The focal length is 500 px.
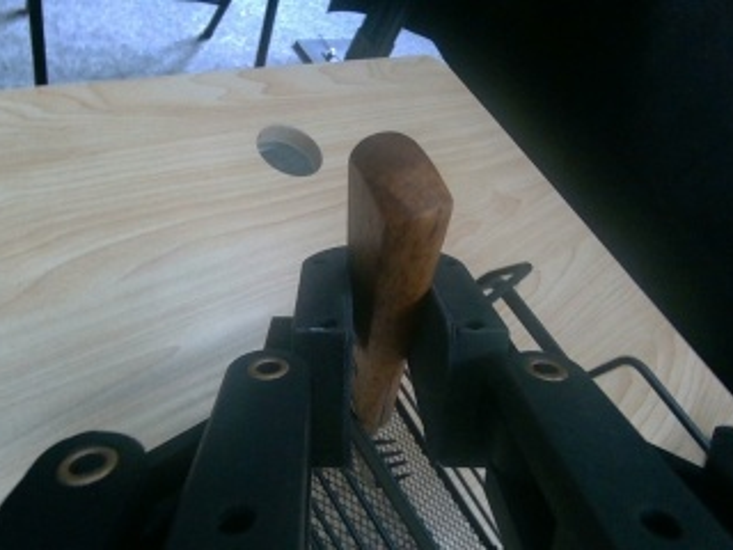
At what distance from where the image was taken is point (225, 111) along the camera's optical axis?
1.145 ft

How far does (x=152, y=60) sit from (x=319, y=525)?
1.266 m

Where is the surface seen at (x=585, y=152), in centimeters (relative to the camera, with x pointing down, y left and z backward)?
(-29.9, -53.0, -124.8)

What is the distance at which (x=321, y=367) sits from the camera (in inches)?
3.05

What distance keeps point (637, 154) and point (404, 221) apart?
127.5 cm

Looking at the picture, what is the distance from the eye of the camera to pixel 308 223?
32.9 centimetres

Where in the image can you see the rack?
(397,470)

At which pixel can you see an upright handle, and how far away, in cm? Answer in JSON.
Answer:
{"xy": [395, 246], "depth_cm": 7.9}

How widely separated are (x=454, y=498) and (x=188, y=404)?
149 millimetres

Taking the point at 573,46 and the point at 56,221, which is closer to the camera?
the point at 56,221

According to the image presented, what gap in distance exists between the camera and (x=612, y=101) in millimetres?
1173

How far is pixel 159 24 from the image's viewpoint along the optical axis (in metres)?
1.270

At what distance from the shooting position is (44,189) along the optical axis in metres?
0.257

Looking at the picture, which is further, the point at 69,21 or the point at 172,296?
the point at 69,21

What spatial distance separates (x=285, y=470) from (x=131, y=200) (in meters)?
0.266

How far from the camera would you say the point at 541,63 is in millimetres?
1263

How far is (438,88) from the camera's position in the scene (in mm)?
496

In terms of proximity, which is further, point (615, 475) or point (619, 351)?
point (619, 351)

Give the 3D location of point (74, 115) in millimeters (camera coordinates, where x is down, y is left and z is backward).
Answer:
(-97, 178, -290)
